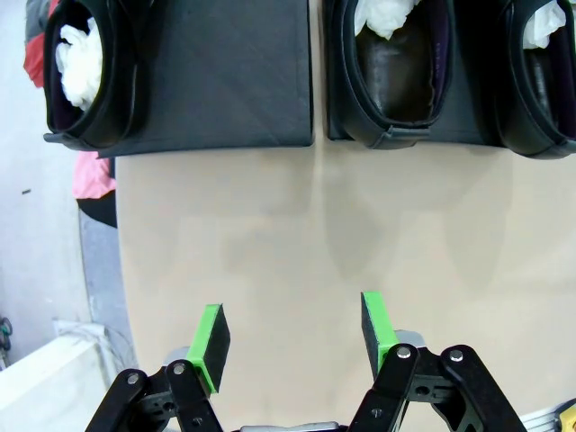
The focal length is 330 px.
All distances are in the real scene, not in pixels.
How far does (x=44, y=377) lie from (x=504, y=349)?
5.053 feet

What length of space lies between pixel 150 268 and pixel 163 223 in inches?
2.30

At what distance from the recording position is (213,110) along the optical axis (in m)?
0.266

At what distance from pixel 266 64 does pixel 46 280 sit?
1827mm

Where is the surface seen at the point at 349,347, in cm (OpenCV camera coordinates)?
(6.9, 14.5, 35.3)

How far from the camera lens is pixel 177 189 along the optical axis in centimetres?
35.2

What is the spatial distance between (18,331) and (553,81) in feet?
8.332

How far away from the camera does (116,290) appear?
1371 mm

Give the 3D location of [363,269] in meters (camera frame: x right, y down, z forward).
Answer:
(0.079, 0.051, 0.343)

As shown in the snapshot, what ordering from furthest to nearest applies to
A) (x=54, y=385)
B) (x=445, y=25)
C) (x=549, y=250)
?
(x=54, y=385) > (x=549, y=250) > (x=445, y=25)

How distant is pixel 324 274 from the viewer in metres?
0.347

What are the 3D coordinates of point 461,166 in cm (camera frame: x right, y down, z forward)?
(18.8, -6.0, 32.1)

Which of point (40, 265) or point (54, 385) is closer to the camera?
point (54, 385)

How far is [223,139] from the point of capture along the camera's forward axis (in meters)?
0.274

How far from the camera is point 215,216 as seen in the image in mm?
351

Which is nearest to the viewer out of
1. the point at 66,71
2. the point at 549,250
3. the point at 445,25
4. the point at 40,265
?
the point at 445,25

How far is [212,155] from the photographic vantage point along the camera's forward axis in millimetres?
344

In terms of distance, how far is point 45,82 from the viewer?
18.7 centimetres

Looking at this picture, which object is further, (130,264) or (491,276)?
(130,264)

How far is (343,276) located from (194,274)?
0.548 feet

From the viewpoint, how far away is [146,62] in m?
0.253

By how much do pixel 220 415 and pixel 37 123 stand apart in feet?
5.834

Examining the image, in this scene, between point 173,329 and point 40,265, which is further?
point 40,265
